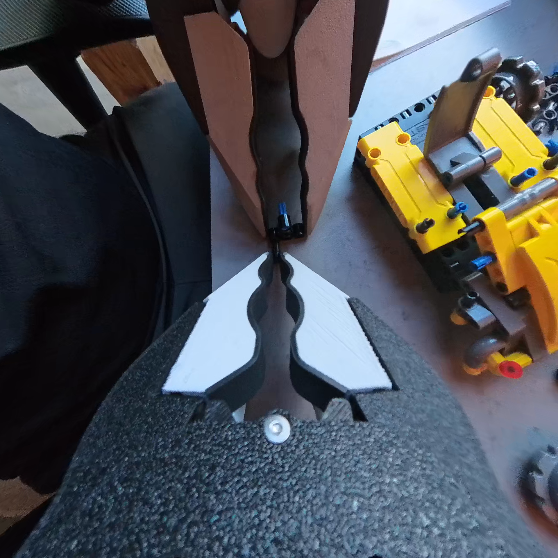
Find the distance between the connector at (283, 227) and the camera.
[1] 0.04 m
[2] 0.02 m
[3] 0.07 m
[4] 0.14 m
4
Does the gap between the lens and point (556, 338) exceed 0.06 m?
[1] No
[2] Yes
2
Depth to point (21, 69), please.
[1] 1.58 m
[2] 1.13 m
2
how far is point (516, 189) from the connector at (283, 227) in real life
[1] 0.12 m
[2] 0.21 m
1
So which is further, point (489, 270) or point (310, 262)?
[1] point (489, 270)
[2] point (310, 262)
2
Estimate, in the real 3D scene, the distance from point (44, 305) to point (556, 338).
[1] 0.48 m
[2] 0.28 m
2
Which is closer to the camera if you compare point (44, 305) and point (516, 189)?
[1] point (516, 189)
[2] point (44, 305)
1
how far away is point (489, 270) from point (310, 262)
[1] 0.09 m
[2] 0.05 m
1
